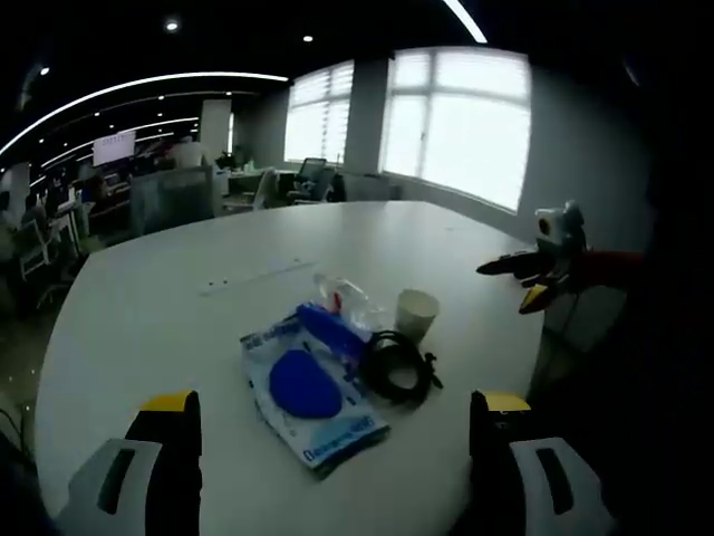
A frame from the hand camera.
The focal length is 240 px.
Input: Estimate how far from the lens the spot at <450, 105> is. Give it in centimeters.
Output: 174.5 centimeters.
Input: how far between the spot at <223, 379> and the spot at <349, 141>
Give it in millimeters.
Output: 3287 millimeters.
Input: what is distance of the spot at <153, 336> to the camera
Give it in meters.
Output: 0.310 meters.
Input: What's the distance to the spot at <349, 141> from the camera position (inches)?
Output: 112.0 inches.
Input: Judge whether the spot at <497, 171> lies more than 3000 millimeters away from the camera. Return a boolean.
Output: False
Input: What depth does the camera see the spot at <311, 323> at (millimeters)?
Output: 372 millimeters.
